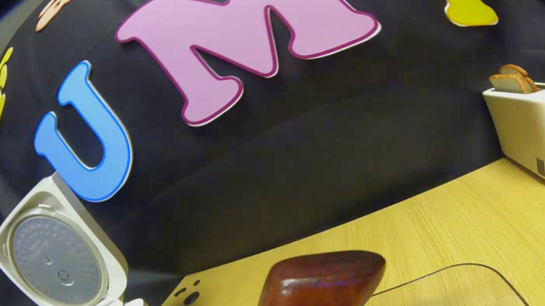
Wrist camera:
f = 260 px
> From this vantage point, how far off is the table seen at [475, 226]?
~27.7 centimeters
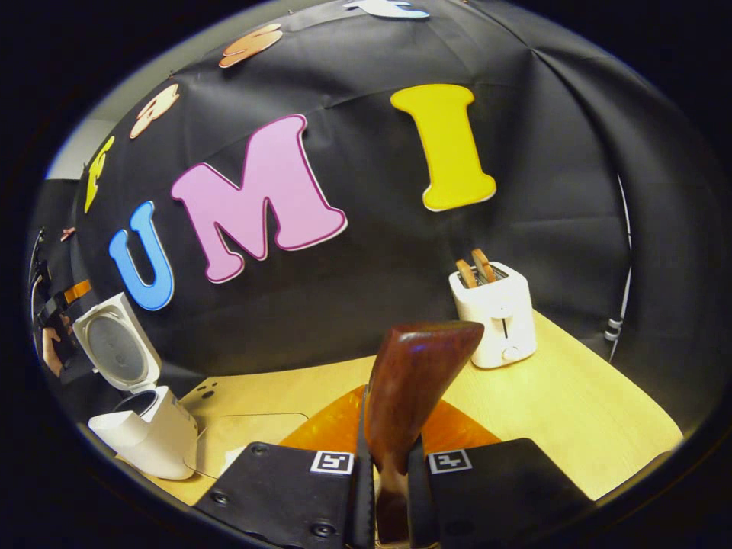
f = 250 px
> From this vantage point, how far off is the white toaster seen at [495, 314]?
~33.2 centimeters
